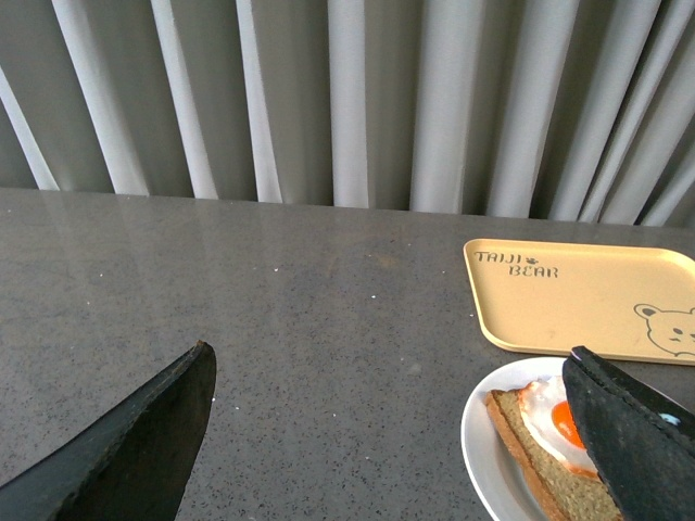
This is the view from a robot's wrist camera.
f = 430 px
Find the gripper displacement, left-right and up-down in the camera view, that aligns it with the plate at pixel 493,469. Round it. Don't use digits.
Ten centimetres right / twenty-one centimetres down

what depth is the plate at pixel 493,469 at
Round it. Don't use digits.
Thirty-one centimetres

